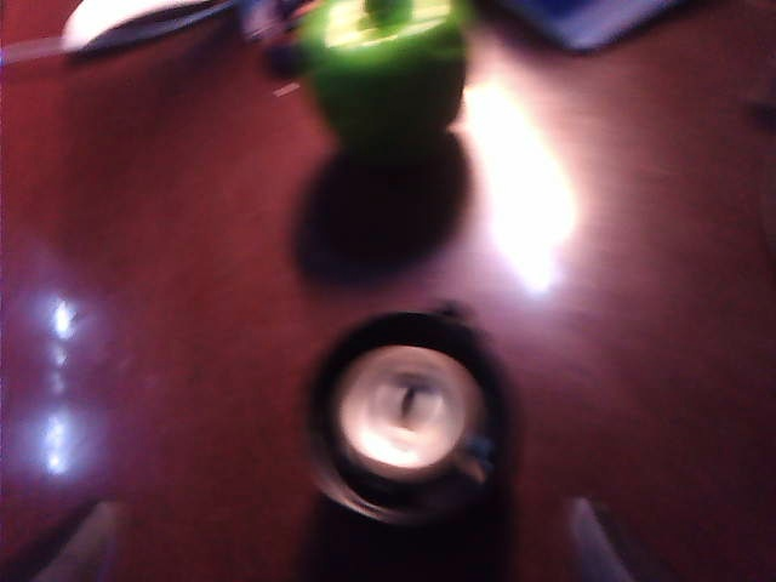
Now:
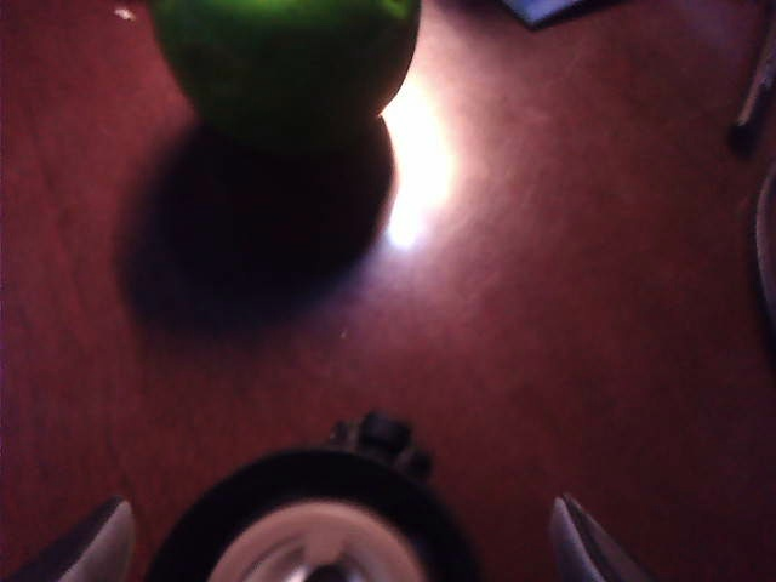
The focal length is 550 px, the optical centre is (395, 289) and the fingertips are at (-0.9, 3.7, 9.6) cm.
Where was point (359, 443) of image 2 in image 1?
[436, 312]
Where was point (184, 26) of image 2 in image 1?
[323, 85]
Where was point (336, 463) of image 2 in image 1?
[421, 324]
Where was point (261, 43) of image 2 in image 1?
[369, 86]
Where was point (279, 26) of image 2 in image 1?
[377, 76]
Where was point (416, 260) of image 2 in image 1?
[490, 228]
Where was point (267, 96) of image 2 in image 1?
[376, 121]
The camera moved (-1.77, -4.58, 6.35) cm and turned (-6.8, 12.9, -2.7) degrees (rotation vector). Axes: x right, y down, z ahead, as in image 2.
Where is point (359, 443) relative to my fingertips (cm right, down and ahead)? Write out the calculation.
In image 1: (436, 312)
Lens distortion: small
Without the rotation = (436, 312) rotated by (6.8, -12.9, 2.7) degrees = (312, 245)
Shift in y = 245 - 443 = -198 px
Pixels from centre = 245 - 289 = -44 px
Depth = (focal length * move down - pixels from centre * move ahead) / shift = (550 * (-4.58) - (-44) * 6.35) / (-198) = (-2519 - (-279.4)) / (-198) = -2239.6 / (-198) = 11.3 cm
Right of the camera = (x - centre x) * depth / focal length = (359 - 395) * 11.3 / 550 = -0.7 cm
Down from the camera = (y - centre y) * depth / focal length = (443 - 289) * 11.3 / 550 = 3.2 cm
From the fingertips = (right, down, depth) - fingertips = (-0.7, 3.2, 11.3) - (-0.9, 3.7, 9.6) = (0.2, -0.5, 1.7) cm
Between the fingers? no
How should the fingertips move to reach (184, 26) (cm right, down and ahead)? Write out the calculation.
In image 1: (323, 85)
Lens distortion: small
Without the rotation = (323, 85) rotated by (6.8, -12.9, 2.7) degrees = (196, -15)
Shift in y = -15 - 26 = -41 px
Pixels from centre = -15 - 289 = -304 px
Depth = (focal length * move down - pixels from centre * move ahead) / shift = (550 * (-4.58) - (-304) * 6.35) / (-41) = (-2519 - (-1930.4)) / (-41) = -588.6 / (-41) = 14.4 cm
Right of the camera = (x - centre x) * depth / focal length = (184 - 395) * 14.4 / 550 = -5.5 cm
Down from the camera = (y - centre y) * depth / focal length = (26 - 289) * 14.4 / 550 = -6.9 cm
From the fingertips = (right, down, depth) - fingertips = (-5.5, -6.9, 14.4) - (-0.9, 3.7, 9.6) = (-4.6, -10.6, 4.8) cm
Between the fingers? no
